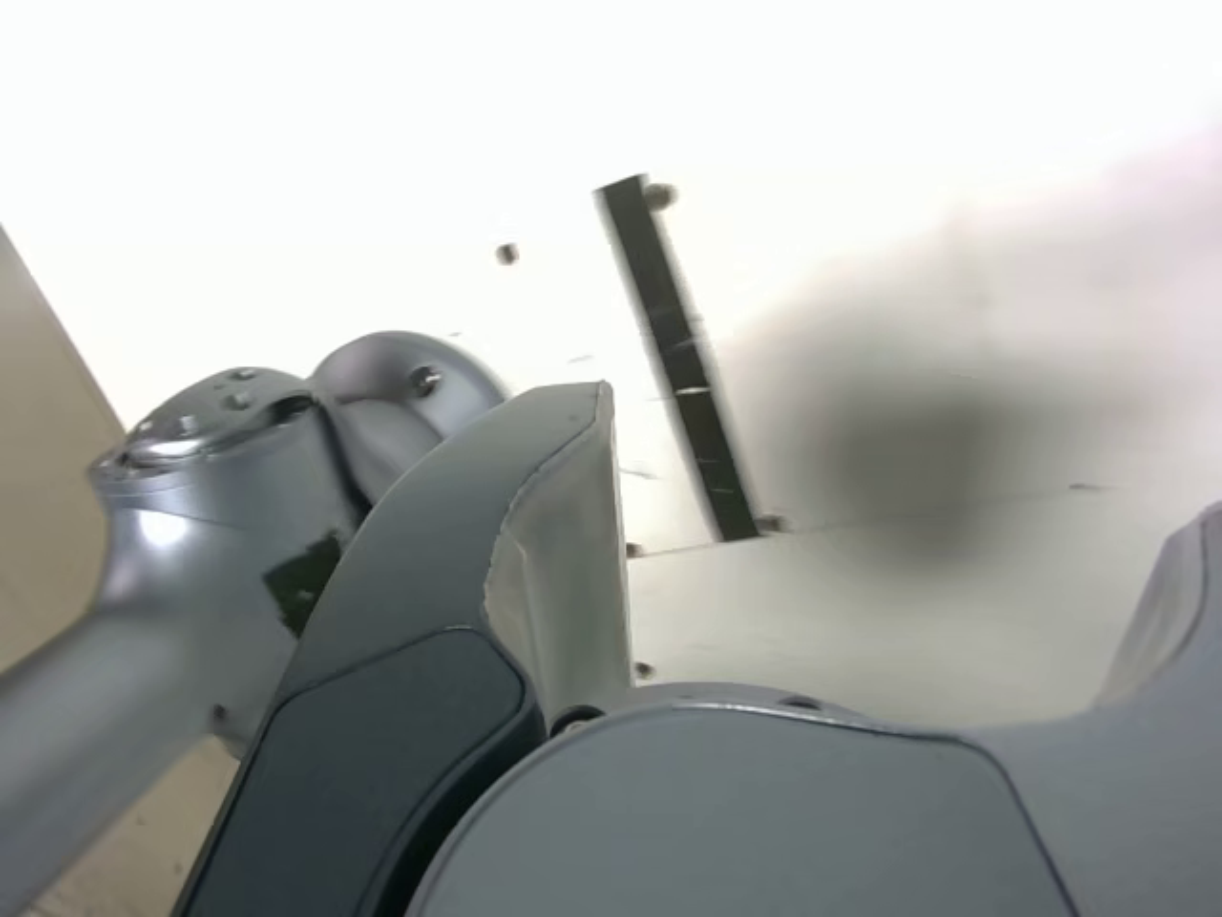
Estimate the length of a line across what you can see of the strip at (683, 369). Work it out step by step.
Actual span ≈ 14.9 cm
Edges: (619, 183), (742, 539)
Span in the image = sqrt((742 - 619)^2 + (539 - 183)^2) = 377 px
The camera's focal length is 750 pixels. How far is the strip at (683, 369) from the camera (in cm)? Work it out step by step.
Depth = focal length * actual span / span in the image = 750 * 14.9 / 377 = 29.6 cm
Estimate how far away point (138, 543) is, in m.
0.229
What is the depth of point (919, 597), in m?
0.302
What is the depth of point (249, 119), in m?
0.288
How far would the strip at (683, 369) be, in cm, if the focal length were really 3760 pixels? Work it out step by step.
Depth = focal length * actual span / span in the image = 3760 * 14.9 / 377 = 148.6 cm
